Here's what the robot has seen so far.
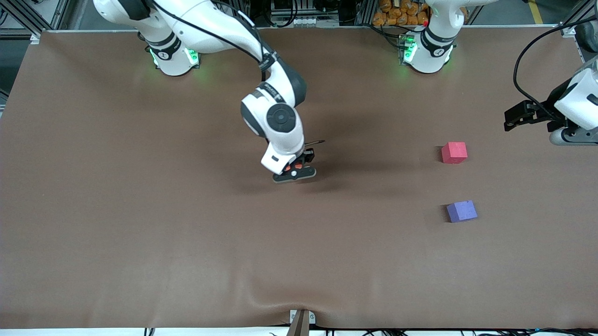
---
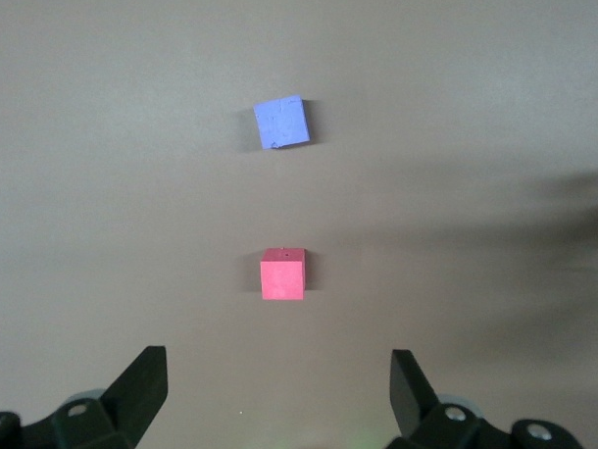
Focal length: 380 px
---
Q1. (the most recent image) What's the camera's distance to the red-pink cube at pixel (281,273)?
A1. It's roughly 21.4 inches from the lens.

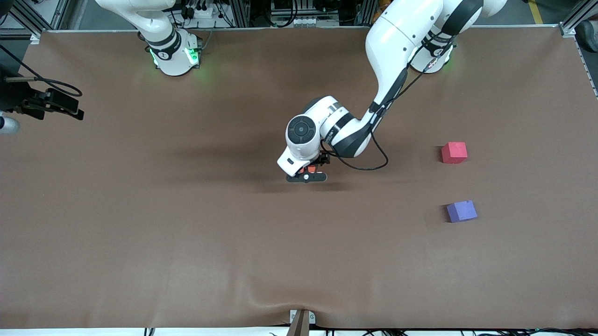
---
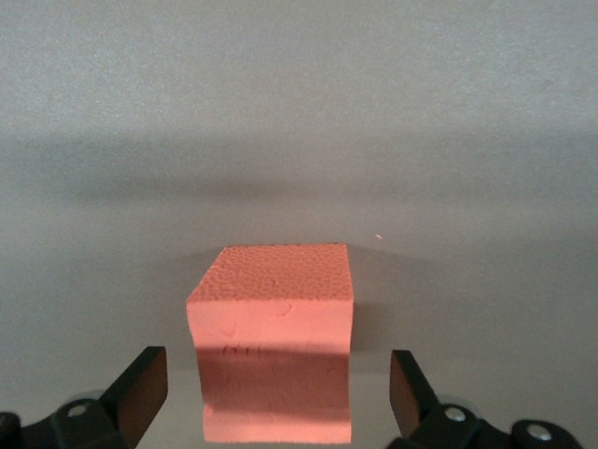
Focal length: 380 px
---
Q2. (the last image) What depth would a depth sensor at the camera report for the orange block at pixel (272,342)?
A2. The depth is 5.3 inches.

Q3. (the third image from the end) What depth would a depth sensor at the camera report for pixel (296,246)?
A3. Approximately 23.3 inches.

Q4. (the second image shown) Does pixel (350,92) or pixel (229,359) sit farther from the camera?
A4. The more distant is pixel (229,359).

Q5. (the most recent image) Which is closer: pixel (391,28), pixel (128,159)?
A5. Pixel (391,28) is nearer the lens.

